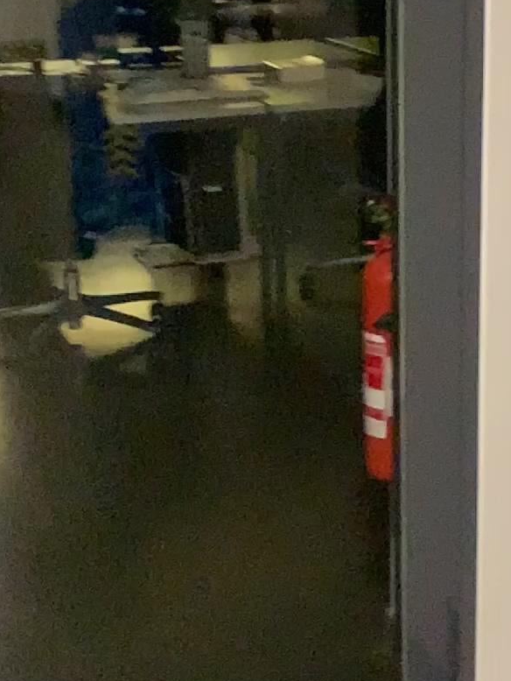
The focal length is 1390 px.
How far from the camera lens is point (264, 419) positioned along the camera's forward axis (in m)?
3.83

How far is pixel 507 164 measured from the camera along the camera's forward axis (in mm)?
1960

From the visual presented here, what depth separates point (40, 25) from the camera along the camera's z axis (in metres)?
4.92

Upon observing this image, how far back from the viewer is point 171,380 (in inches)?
162

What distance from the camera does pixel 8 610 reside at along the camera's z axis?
9.60 ft

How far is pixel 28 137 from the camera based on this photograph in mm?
4384

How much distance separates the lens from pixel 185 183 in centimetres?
485

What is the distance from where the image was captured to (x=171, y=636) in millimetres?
2798

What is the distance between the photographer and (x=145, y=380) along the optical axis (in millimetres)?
4132
